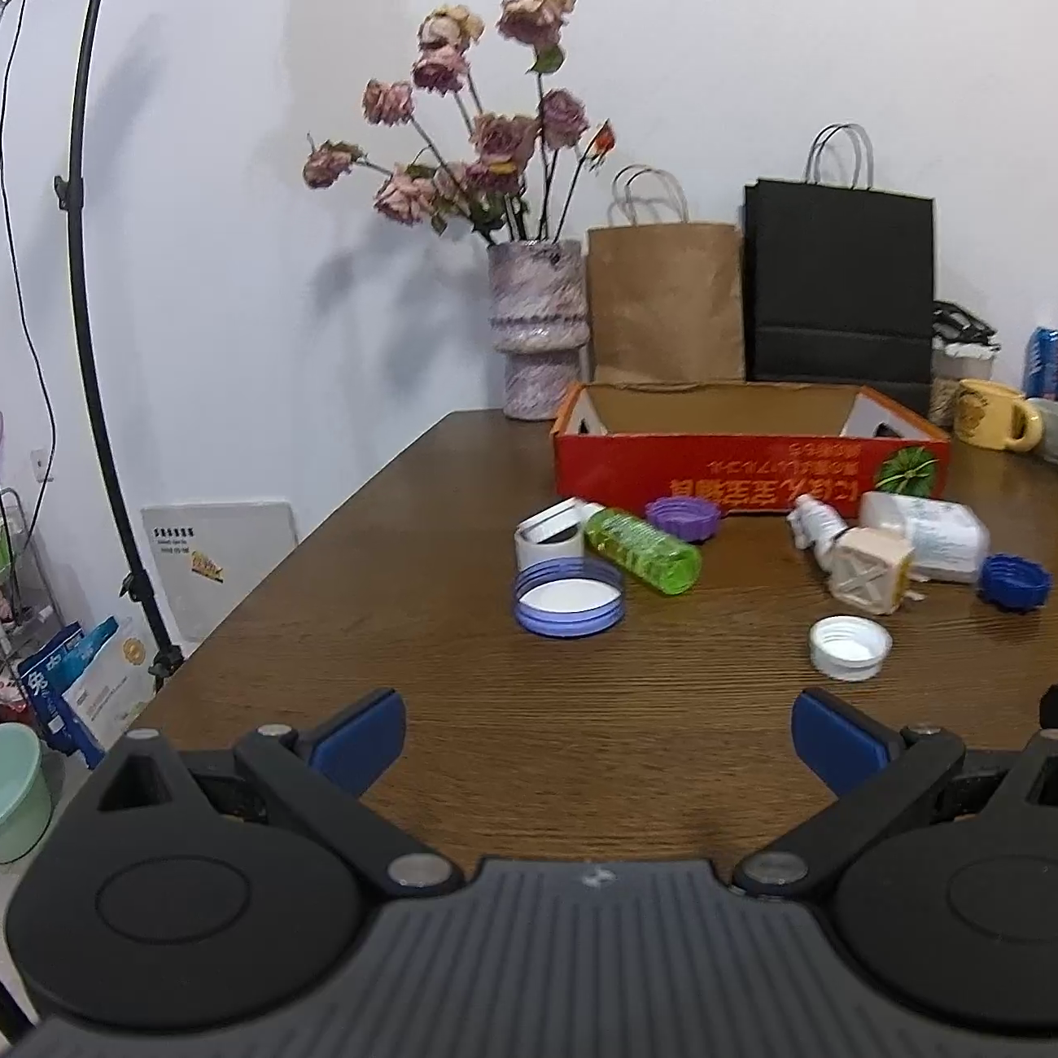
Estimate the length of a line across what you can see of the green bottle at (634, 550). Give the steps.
Real span ~ 3.2 cm
Opposite edges: (625, 569), (648, 524)
Span in pixels = sqrt((648 - 625)**2 + (569 - 524)**2) = 51 px
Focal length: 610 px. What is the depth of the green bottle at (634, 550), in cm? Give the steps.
Depth = focal length * real span / span in pixels = 610 * 3.2 / 51 = 38.3 cm
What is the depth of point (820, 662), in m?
0.292
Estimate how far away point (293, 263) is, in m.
0.821
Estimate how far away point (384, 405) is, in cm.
91.9
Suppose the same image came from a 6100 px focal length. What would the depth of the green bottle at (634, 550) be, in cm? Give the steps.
Depth = focal length * real span / span in pixels = 6100 * 3.2 / 51 = 382.7 cm
